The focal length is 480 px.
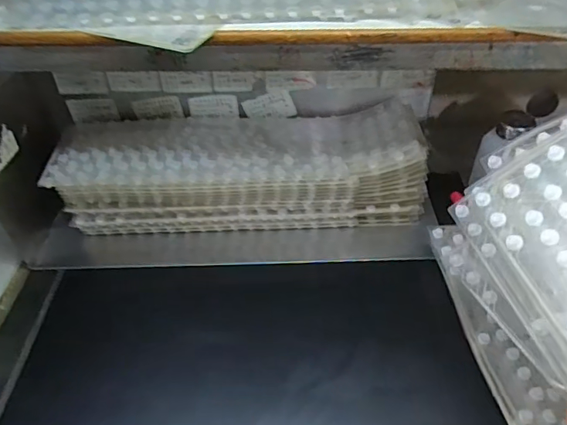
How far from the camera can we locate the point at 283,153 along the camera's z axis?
21.60 inches

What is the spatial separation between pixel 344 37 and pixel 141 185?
0.274m

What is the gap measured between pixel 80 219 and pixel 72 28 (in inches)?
9.72

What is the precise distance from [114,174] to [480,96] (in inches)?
22.38

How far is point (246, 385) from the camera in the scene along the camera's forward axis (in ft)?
1.401

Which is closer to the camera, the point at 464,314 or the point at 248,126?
the point at 464,314

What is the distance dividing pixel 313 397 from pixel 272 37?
30.6 cm

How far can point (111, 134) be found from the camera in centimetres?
58.2

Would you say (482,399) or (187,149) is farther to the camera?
(187,149)

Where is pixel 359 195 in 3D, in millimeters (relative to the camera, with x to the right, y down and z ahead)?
(87, -20, 547)

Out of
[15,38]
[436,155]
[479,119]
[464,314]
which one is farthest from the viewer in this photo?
[479,119]

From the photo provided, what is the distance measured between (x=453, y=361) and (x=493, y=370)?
0.034m

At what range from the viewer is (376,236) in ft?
1.925

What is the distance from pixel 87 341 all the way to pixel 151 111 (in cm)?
29.0

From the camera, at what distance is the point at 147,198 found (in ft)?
1.809

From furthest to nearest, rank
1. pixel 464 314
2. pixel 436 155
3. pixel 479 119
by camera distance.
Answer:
pixel 479 119
pixel 436 155
pixel 464 314

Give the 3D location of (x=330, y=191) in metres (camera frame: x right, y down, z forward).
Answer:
(0.053, -0.024, 0.539)

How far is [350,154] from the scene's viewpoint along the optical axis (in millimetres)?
541

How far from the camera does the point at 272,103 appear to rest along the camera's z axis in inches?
23.62

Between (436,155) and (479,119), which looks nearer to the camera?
(436,155)

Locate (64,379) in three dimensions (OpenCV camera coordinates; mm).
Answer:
(-199, 152, 435)

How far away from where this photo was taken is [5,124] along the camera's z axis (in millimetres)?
519

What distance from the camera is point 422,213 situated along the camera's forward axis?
56.9 centimetres
